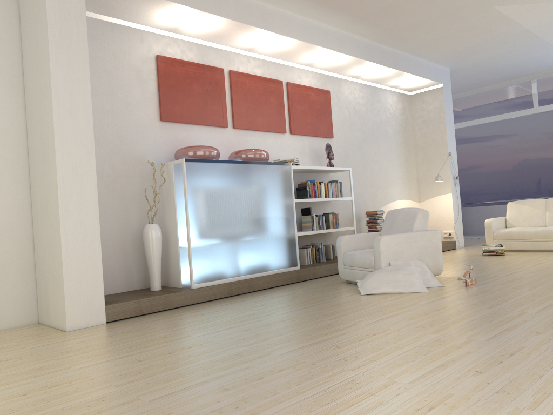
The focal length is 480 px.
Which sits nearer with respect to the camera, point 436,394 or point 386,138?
point 436,394

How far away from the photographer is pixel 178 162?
5190 millimetres

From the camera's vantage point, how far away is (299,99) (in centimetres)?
743

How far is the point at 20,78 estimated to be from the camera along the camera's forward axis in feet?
15.4

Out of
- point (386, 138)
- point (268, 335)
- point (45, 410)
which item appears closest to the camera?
point (45, 410)

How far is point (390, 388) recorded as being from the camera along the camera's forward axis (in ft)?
7.46

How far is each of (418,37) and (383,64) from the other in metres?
0.68

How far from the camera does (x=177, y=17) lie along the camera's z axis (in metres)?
5.50

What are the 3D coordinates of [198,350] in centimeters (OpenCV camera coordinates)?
(-52, 96, 321)

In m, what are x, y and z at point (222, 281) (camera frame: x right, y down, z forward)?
(-0.60, 0.83, 5.37)

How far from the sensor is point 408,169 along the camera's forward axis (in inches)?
378

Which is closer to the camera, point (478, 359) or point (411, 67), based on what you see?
point (478, 359)

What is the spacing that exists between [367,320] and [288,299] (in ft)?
4.58

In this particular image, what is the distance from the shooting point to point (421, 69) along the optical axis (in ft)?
28.9

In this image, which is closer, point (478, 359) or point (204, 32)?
point (478, 359)

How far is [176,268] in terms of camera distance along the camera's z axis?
5.29m

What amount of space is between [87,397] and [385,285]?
10.5ft

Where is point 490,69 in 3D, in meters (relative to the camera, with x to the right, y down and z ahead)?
(4.41, -2.84, 9.89)

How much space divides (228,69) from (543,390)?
5.48m

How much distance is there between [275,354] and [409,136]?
763cm

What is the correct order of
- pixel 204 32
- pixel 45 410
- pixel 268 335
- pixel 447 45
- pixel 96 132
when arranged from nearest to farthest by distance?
pixel 45 410 → pixel 268 335 → pixel 96 132 → pixel 204 32 → pixel 447 45

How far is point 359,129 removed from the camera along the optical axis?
28.0 feet

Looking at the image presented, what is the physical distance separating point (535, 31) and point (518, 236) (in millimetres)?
3361
